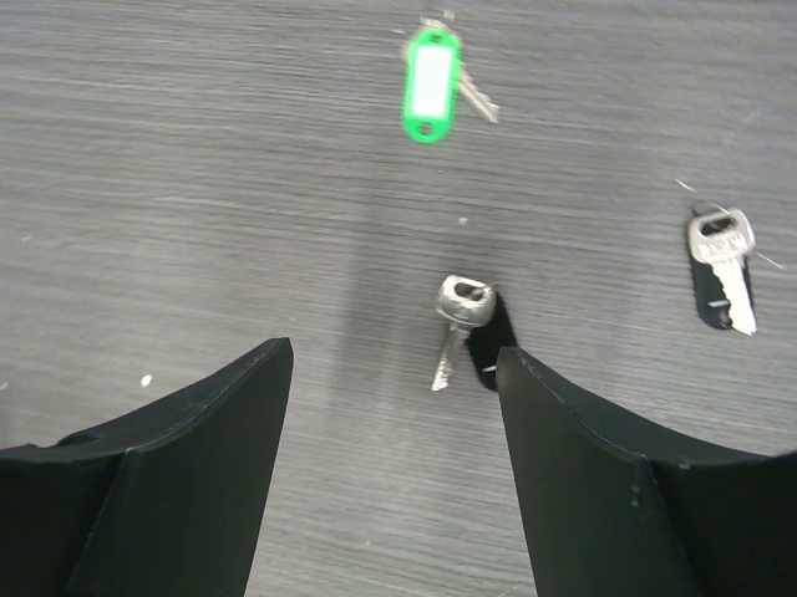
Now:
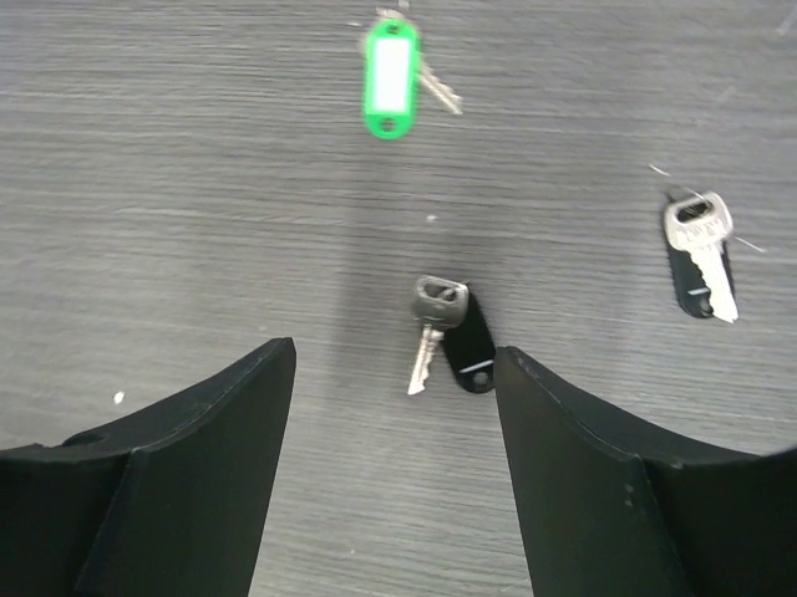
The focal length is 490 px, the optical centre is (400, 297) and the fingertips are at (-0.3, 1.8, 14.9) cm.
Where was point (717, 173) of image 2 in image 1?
[741, 191]
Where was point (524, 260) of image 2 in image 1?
[551, 265]
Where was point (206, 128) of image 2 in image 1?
[248, 123]
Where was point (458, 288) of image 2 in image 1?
[487, 290]
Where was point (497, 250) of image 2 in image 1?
[524, 254]
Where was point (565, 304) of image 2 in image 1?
[589, 309]
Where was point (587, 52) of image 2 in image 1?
[620, 70]
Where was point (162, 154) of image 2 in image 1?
[204, 146]
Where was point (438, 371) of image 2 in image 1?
[463, 369]
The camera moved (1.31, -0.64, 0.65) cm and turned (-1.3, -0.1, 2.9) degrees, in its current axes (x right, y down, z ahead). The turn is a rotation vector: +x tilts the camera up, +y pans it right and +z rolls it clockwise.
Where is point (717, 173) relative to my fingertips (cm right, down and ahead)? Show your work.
Same point in image 1: (741, 191)
Lens distortion: small
Without the rotation = (741, 191) rotated by (1.3, 0.1, -2.9) degrees = (738, 162)
Disparity in x = 738 - 717 = 21 px
Pixels from centre = 738 - 400 = 338 px
Depth = (focal length * move right - pixels from centre * move ahead) / disparity = (490 * 1.31 - 338 * 0.65) / 21 = (641.9 - 219.7) / 21 = 422.2 / 21 = 20.1 cm
Right of the camera ~ 13.2 cm
Down from the camera ~ -5.2 cm
From the fingertips = (right, down, depth) - fingertips = (13.2, -5.2, 20.1) - (-0.3, 1.8, 14.9) = (13.5, -7.0, 5.2) cm
Would closing now pinch that exact spot? no
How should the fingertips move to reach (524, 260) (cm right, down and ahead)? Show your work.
Same point in image 1: (551, 265)
Lens distortion: small
Without the rotation = (551, 265) rotated by (1.3, 0.1, -2.9) degrees = (550, 246)
Disparity in x = 550 - 524 = 26 px
Pixels from centre = 550 - 400 = 150 px
Depth = (focal length * move right - pixels from centre * move ahead) / disparity = (490 * 1.31 - 150 * 0.65) / 26 = (641.9 - 97.5) / 26 = 544.4 / 26 = 20.9 cm
Right of the camera = (x - centre x) * depth / focal length = (524 - 400) * 20.9 / 490 = 5.3 cm
Down from the camera = (y - centre y) * depth / focal length = (260 - 297) * 20.9 / 490 = -1.6 cm
From the fingertips = (right, down, depth) - fingertips = (5.3, -1.6, 20.9) - (-0.3, 1.8, 14.9) = (5.6, -3.4, 6.0) cm
Would closing now pinch that exact spot? no
